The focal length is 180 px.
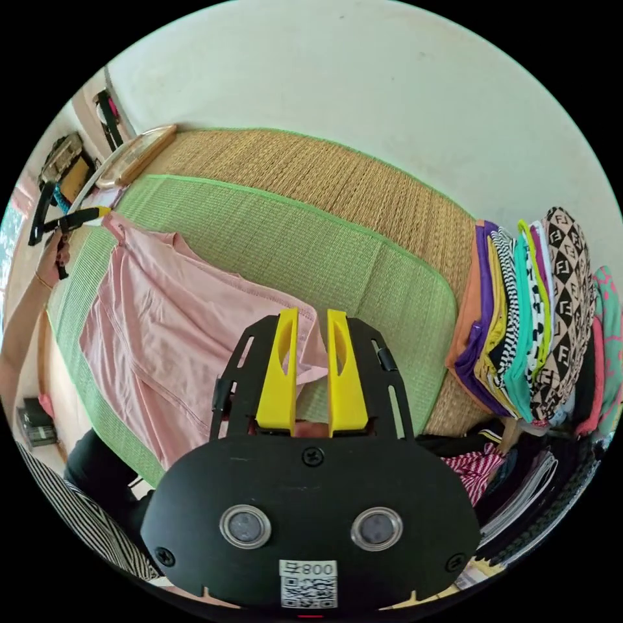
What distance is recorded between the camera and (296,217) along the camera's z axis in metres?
0.312

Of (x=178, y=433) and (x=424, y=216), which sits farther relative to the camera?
(x=424, y=216)

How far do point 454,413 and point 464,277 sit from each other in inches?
11.31

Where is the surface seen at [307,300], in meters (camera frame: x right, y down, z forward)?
(-0.009, -0.026, 0.286)

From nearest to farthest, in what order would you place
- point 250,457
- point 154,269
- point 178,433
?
point 250,457 → point 178,433 → point 154,269

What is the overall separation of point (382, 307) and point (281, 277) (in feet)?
0.574

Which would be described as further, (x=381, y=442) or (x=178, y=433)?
(x=178, y=433)

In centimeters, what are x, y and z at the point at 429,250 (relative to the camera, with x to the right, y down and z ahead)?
(24.2, -13.8, 31.9)

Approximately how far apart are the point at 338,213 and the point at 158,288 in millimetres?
379

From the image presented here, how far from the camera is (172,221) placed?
0.302 meters

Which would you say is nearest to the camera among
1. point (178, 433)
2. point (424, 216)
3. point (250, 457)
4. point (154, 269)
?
point (250, 457)

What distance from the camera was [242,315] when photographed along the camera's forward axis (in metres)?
0.271

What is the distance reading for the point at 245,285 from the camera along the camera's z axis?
28.0cm

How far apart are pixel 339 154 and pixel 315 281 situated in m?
0.365

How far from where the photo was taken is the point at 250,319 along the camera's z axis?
0.271 m

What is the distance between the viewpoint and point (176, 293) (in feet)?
0.898

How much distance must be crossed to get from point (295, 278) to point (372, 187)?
0.282 m

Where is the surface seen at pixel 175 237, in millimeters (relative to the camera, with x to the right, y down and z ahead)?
(-284, -163, 290)

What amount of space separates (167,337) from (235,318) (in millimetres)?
139

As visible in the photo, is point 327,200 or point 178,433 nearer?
point 178,433

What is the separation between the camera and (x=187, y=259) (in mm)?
288

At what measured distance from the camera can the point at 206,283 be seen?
281 millimetres

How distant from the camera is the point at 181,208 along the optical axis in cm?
30.8
